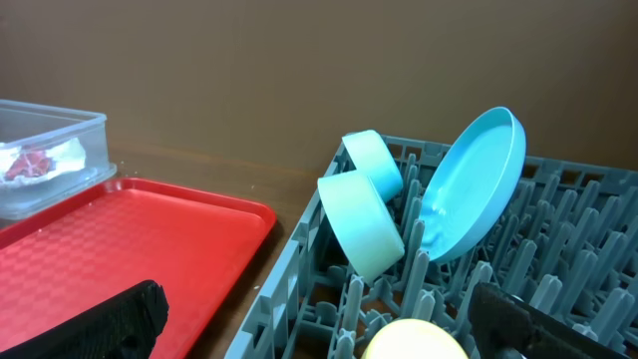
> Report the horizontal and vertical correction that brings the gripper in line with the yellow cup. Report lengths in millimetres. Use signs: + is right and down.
(+52, +83)
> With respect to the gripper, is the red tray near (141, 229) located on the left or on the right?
left
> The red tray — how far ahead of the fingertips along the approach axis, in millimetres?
289
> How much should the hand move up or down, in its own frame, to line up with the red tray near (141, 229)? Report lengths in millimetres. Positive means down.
+169
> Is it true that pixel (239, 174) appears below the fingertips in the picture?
no
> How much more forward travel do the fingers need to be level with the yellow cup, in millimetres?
53
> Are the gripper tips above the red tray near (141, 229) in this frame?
no
